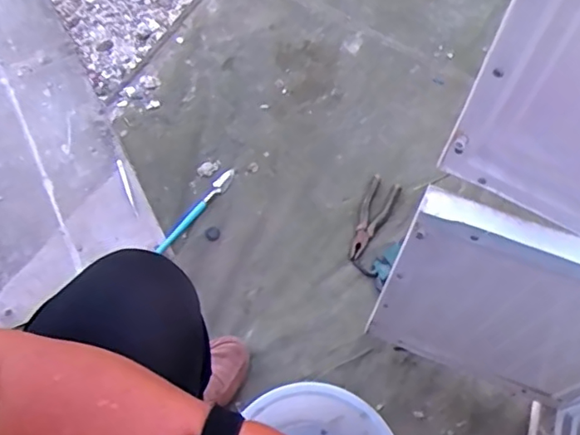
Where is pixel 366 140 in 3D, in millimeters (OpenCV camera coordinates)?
(144, -146, 1088)

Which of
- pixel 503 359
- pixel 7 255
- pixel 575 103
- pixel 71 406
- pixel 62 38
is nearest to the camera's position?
pixel 71 406

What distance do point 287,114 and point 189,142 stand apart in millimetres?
203

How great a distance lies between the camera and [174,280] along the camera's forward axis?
481 mm

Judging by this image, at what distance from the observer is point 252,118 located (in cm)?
115.1

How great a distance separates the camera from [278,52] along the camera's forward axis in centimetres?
118.3

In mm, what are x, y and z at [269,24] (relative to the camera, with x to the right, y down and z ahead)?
(-44, -418, 1241)

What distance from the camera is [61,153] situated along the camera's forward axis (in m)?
1.097

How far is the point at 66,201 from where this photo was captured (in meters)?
1.048

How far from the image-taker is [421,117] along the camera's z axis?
3.568 feet

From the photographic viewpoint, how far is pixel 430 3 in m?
1.265

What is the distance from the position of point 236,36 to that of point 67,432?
1.040 metres

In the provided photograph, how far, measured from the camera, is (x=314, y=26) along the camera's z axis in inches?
47.30

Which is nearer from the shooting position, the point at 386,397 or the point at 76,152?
the point at 386,397

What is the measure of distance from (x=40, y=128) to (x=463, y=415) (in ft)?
3.081

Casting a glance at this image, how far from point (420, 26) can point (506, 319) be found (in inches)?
31.57

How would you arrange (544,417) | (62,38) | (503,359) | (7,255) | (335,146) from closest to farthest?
(503,359)
(544,417)
(7,255)
(335,146)
(62,38)

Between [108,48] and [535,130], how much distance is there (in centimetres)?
104.6

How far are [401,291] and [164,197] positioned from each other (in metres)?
0.518

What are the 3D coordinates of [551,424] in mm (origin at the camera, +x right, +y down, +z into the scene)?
(386, 306, 847)

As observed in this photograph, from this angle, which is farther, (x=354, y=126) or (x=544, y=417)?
(x=354, y=126)

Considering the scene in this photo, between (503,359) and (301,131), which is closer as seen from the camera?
(503,359)

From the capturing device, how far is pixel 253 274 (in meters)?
0.984
